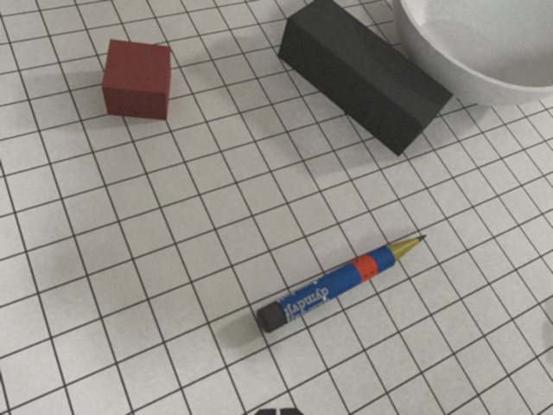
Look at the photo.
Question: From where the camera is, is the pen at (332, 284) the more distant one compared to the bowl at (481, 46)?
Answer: no

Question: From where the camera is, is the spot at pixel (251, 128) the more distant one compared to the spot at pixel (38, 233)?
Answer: yes

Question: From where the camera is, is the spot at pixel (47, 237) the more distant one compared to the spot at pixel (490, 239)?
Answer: no

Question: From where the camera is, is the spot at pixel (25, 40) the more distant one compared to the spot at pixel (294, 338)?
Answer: yes

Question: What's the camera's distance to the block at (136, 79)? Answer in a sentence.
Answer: It's about 0.211 metres away.

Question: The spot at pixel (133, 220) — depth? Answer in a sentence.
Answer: Its depth is about 0.202 metres.

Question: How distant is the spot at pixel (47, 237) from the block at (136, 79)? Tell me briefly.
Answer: Best guess: 0.082 metres.

